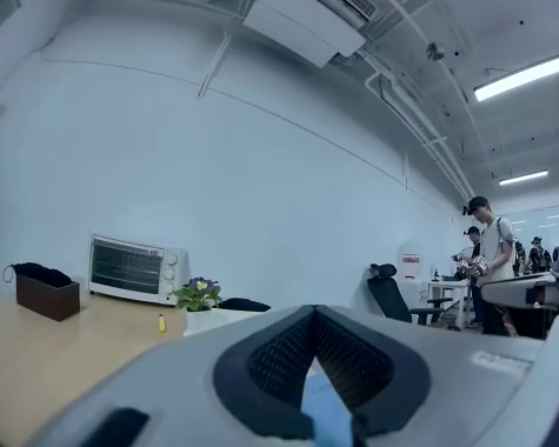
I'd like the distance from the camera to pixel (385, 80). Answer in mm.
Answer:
Roughly 1332 mm from the viewpoint.
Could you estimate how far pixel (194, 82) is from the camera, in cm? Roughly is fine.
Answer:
It's about 104 cm away.
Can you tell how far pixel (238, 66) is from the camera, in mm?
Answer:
That's 1201 mm.
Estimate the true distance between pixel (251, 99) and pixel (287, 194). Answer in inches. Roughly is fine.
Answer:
Somewhere around 32 in.
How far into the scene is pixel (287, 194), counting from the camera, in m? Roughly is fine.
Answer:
Pixel (287, 194) sits about 1.28 m away.
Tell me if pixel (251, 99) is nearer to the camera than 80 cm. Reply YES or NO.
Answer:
NO.
